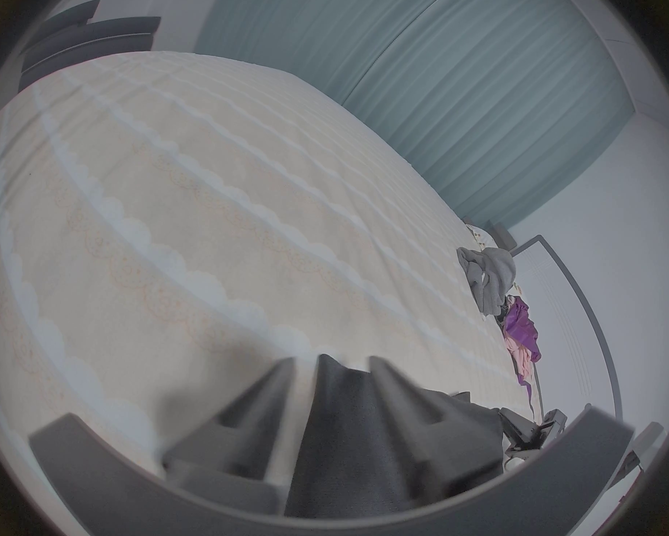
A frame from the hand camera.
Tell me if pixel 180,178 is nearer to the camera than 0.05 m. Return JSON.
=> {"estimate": false}
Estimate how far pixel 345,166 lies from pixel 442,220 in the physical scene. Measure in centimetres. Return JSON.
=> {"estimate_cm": 46.2}
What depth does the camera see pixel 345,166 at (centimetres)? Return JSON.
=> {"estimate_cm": 30.1}
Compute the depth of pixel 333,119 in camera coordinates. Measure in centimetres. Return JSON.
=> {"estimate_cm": 48.4}
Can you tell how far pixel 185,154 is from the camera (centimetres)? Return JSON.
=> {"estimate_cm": 12.1}
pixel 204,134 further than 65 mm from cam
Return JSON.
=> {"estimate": true}
